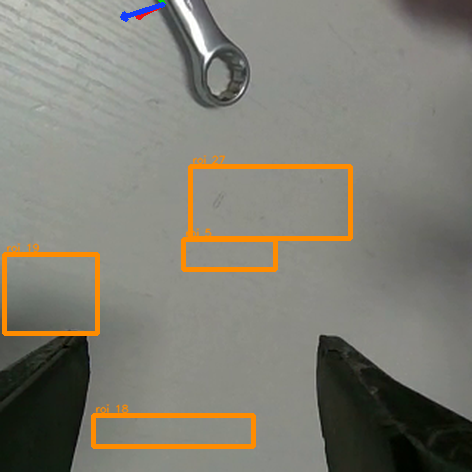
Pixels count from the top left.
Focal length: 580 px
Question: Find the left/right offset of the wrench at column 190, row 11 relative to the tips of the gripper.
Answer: 0.007 m left, more or less.

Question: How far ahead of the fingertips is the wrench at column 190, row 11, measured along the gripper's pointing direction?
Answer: Looks like 0.126 m.

